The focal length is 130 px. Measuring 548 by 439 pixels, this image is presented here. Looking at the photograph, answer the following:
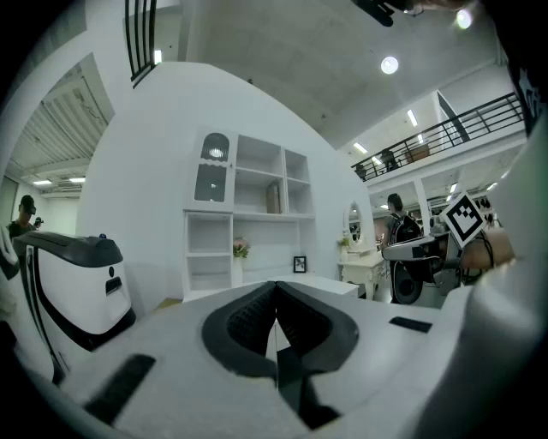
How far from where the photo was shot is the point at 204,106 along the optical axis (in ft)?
3.38

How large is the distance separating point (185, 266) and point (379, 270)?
6.053 ft

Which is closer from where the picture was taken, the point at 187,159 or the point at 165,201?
the point at 165,201

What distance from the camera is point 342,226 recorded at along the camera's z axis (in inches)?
65.47

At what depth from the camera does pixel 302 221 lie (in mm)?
1255

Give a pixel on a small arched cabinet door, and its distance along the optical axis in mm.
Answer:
(213, 172), 762 mm

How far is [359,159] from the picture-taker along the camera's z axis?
5572 millimetres

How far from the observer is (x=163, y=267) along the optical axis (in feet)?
2.37

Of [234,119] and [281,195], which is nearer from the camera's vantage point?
[281,195]

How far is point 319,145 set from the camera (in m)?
1.81

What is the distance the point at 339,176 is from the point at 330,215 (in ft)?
2.55

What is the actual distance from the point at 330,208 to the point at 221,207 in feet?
4.45

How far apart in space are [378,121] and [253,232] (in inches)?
238.49

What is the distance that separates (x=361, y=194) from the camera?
218.1 centimetres

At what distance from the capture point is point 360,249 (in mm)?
1783

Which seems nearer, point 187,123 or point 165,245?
point 165,245

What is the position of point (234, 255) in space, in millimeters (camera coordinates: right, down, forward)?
(-288, 260, 881)

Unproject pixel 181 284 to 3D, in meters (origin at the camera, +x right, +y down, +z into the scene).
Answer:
(-0.669, 0.475, 0.759)
